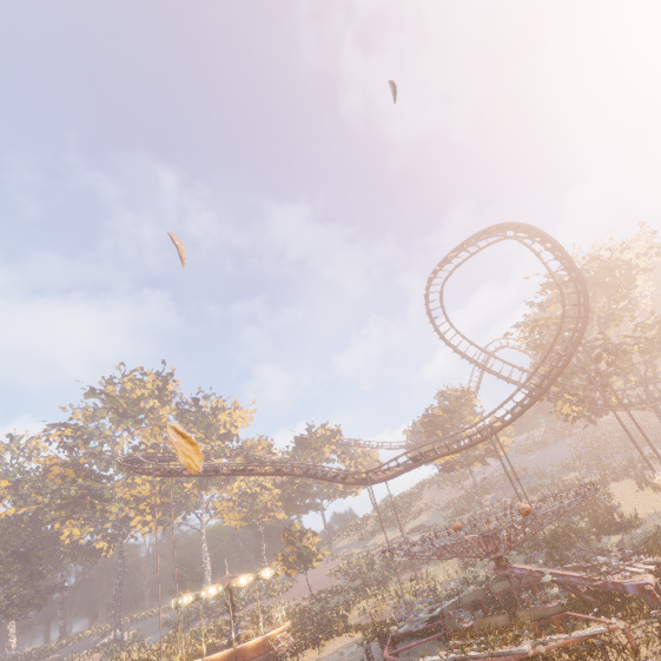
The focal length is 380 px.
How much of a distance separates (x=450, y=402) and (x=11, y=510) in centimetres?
6563

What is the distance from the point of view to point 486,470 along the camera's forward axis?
2643 inches

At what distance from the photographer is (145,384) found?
68793 millimetres

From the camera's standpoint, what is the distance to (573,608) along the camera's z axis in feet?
45.9

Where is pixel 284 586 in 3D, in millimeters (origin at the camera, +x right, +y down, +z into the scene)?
(-6023, 33935, 48718)

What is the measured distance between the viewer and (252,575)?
2604cm

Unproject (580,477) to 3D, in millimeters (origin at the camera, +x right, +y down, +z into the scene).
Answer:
(29387, 17500, 43120)

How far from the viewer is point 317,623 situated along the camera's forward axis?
3084 centimetres

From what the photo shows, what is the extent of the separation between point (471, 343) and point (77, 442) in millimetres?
64763

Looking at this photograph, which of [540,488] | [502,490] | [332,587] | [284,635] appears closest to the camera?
[284,635]

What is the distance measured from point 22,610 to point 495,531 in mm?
61693

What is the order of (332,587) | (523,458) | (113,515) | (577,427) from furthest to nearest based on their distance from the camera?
(577,427) > (523,458) > (113,515) > (332,587)

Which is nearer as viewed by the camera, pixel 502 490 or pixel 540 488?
pixel 540 488

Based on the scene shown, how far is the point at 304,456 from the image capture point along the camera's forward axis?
200 feet

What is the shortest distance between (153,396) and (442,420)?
164 ft

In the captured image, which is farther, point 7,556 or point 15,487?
point 15,487

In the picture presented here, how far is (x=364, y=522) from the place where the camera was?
68865 millimetres

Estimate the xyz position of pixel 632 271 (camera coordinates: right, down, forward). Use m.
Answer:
(24.66, -4.67, 30.46)

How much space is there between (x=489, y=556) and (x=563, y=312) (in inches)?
618

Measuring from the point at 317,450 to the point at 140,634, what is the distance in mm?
34023

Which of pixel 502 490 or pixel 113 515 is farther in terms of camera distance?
pixel 113 515

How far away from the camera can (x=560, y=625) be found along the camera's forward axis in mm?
13075

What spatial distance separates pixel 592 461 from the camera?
44.9 metres
